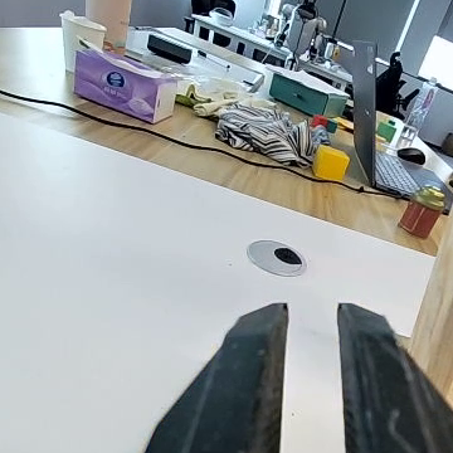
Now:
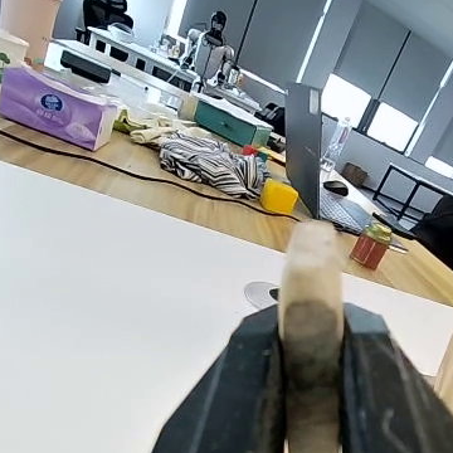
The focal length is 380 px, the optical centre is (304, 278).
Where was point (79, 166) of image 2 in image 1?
[133, 137]
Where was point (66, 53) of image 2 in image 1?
[151, 37]
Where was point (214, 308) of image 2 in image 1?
[210, 261]
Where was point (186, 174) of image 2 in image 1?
[238, 143]
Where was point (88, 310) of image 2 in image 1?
[84, 253]
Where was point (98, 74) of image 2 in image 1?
[180, 55]
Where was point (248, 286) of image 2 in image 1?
[253, 244]
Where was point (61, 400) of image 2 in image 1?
[28, 321]
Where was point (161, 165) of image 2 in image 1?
[216, 135]
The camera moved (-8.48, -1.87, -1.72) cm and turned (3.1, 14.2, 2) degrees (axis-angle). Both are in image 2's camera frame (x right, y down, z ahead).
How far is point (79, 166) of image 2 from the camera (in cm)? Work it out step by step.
Same point in image 1: (133, 137)
Lens distortion: small
Without the rotation = (133, 137) rotated by (-3.1, -14.2, -2) degrees = (2, 148)
Disparity in x = 2 - 79 = -77 px
Pixels from centre = 2 - 304 = -302 px
Depth = (focal length * move right - pixels from centre * move ahead) / disparity = (380 * (-8.48) - (-302) * (-1.72)) / (-77) = (-3222.4 - 519.44) / (-77) = -3741.84 / (-77) = 48.6 cm
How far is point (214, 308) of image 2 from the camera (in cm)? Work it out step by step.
Same point in image 1: (210, 261)
Lens distortion: small
Without the rotation = (210, 261) rotated by (-3.1, -14.2, -2) degrees = (101, 286)
Disparity in x = 101 - 214 = -113 px
Pixels from centre = 101 - 304 = -203 px
Depth = (focal length * move right - pixels from centre * move ahead) / disparity = (380 * (-8.48) - (-203) * (-1.72)) / (-113) = (-3222.4 - 349.16) / (-113) = -3571.56 / (-113) = 31.6 cm
